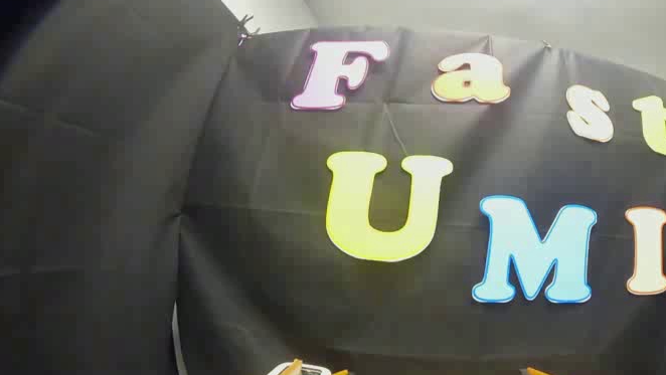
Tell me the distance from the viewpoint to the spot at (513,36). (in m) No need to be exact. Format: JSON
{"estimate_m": 1.01}
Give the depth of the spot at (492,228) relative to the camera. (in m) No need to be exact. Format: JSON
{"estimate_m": 0.72}
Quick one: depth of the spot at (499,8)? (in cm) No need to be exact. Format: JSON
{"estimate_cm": 118}
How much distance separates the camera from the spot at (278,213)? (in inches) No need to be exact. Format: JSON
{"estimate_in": 34}
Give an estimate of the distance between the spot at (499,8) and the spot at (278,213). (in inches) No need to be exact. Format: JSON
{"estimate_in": 54}
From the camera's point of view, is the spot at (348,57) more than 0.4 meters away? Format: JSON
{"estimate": true}
